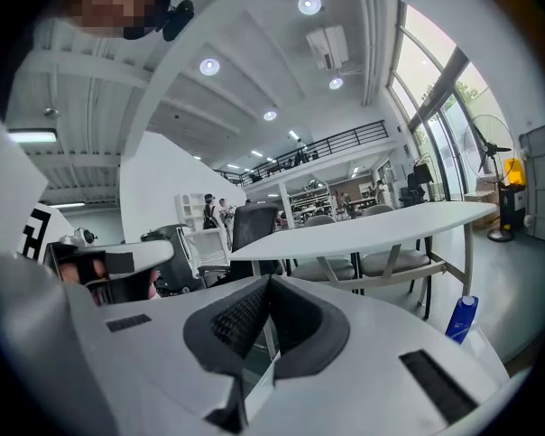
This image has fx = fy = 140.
(1) I want to know how far the point at (391, 235) is from the camera.
[a] 1.2 feet
[b] 2.2 feet
[c] 0.3 feet
[d] 0.6 feet
Solution: [a]
(2) I want the depth gap: how far behind the point at (150, 206) is the point at (379, 186)?
[a] 3.5 feet
[b] 15.5 feet
[c] 1.7 feet
[d] 7.4 feet
Solution: [d]
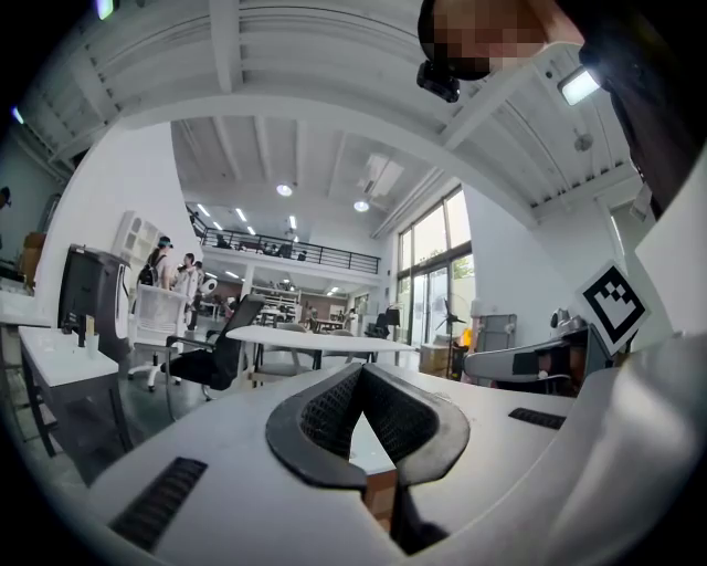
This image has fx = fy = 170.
(3) I want to know how far the point at (320, 240) is from the camera.
[a] 94.9 feet
[b] 44.8 feet
[c] 21.1 feet
Solution: [c]
